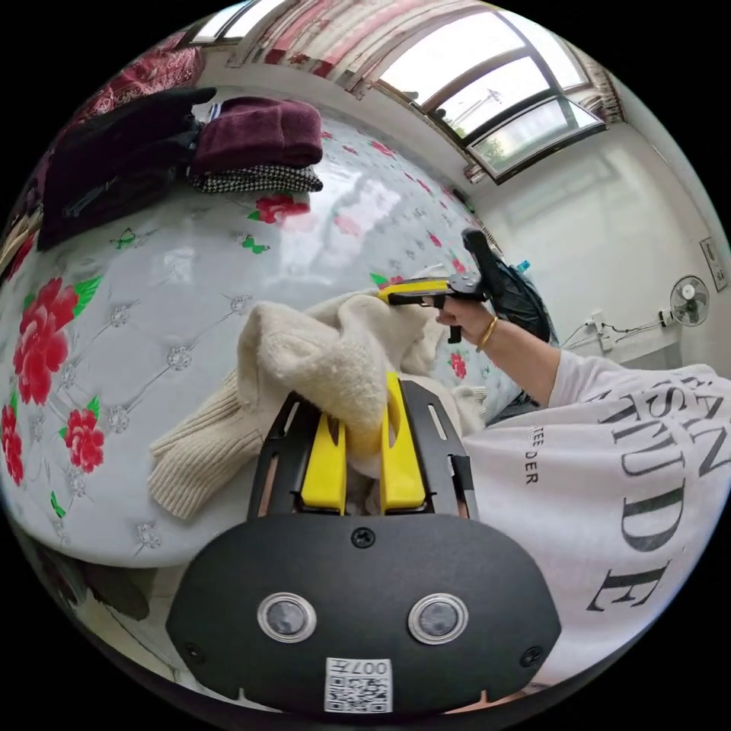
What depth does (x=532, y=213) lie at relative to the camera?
4.065 ft

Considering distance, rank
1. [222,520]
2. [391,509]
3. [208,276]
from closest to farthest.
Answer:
[391,509]
[222,520]
[208,276]

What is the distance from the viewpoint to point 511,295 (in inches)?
36.89

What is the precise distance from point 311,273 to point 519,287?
1.133 meters

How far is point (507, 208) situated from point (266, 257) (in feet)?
7.510

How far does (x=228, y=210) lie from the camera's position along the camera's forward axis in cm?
27.9

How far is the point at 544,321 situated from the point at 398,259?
2.965ft

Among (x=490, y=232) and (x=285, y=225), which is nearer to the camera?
(x=285, y=225)

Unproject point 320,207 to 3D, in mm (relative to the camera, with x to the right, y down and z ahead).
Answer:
(-117, -398, 419)

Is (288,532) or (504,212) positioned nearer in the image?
(288,532)

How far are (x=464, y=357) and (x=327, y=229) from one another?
0.487 metres

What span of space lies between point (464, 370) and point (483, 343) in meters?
0.238

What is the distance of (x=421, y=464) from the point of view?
7.2 cm

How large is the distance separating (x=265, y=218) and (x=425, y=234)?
24.07 inches

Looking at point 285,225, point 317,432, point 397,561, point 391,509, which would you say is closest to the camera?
point 397,561

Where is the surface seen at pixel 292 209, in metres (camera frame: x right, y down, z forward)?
(-0.165, -0.352, 0.368)

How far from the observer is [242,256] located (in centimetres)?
28.3

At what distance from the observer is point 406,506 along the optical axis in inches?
2.42

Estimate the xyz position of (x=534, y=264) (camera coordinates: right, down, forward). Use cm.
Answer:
(142.8, -93.0, 137.6)

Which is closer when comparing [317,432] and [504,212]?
[317,432]

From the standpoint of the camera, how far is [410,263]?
566 millimetres

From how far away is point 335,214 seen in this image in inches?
17.44

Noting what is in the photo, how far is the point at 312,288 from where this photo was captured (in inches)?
13.65
